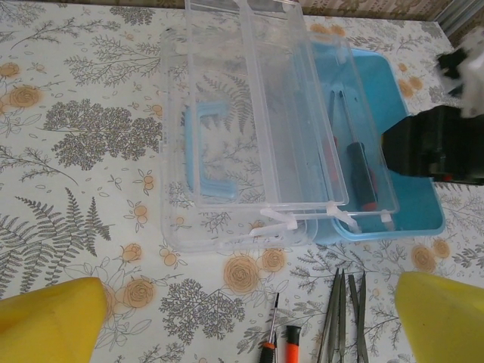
[INFO] TCP lateral offset to the screwdriver at (361,175): Right: 157 millimeters
[INFO] depth of the screwdriver at (361,175): 400 millimeters
